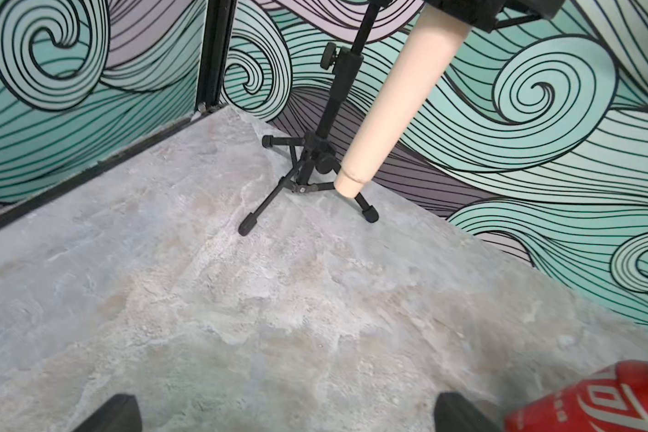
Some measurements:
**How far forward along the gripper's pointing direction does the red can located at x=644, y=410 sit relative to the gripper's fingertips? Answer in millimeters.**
50 millimeters

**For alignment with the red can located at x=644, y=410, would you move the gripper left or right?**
right

